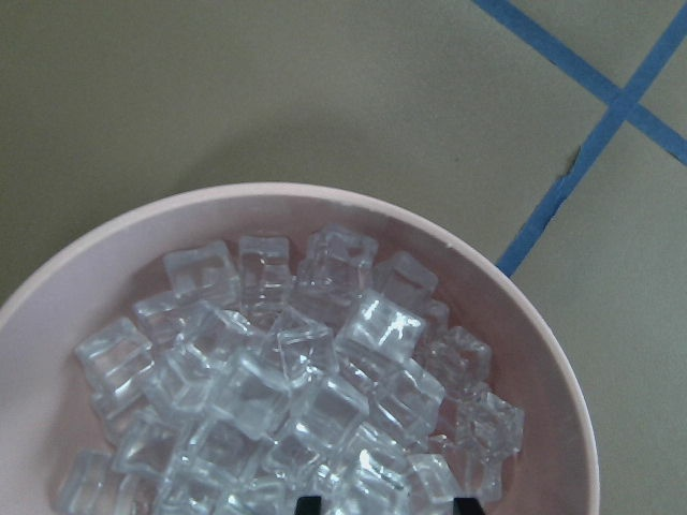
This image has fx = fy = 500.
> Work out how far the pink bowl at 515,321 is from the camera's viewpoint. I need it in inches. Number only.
6.1
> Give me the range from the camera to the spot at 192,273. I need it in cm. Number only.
19.1
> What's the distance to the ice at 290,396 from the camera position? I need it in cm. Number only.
18.2
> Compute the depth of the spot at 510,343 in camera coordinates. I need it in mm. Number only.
172
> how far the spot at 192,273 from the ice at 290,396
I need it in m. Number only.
0.060
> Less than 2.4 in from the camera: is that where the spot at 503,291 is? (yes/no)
no
